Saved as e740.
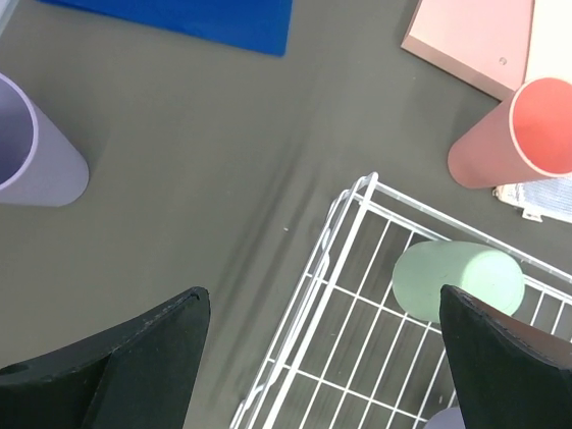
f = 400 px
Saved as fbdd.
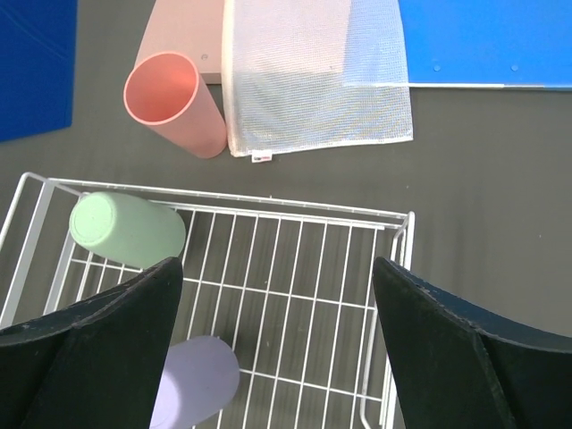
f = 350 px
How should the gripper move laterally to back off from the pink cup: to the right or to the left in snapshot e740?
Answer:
left
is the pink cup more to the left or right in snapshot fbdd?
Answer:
left
